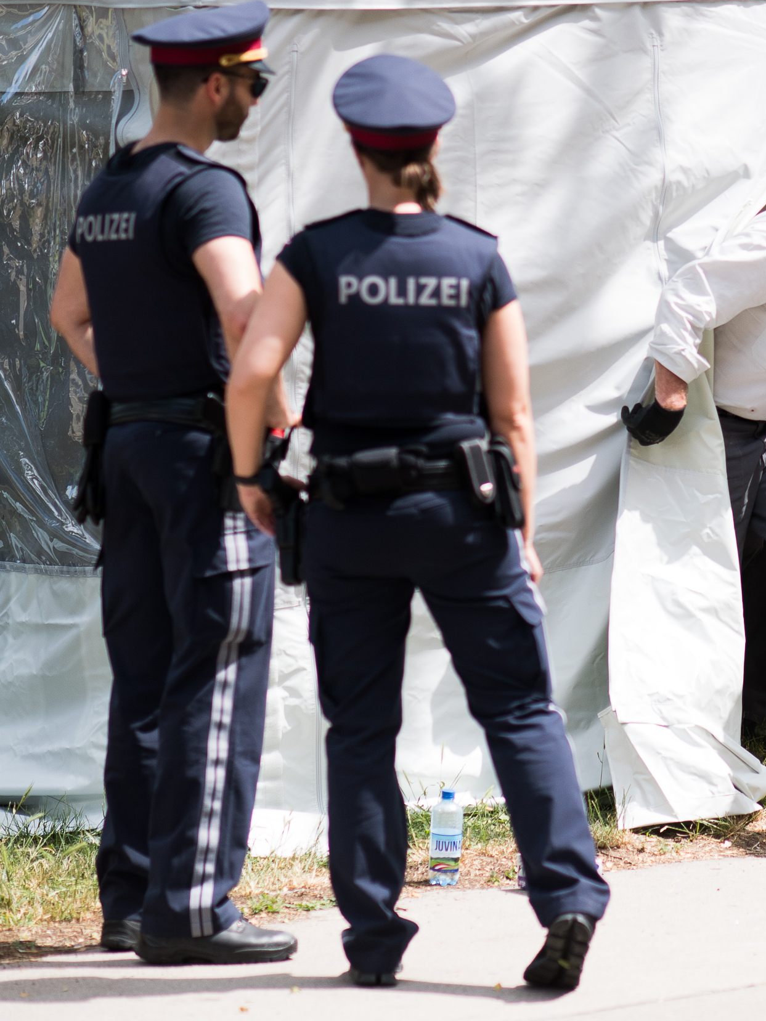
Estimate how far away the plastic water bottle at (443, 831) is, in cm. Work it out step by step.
Edge pixels: (448, 789), (444, 886)
True size ≈ 23.3 cm
Apparent size = √((448 - 444)² + (886 - 789)²) = 97 px
Focal length ≈ 4050 px
Depth = focal length × true size / apparent size = 4050 × 23.3 / 97 = 972.8 cm
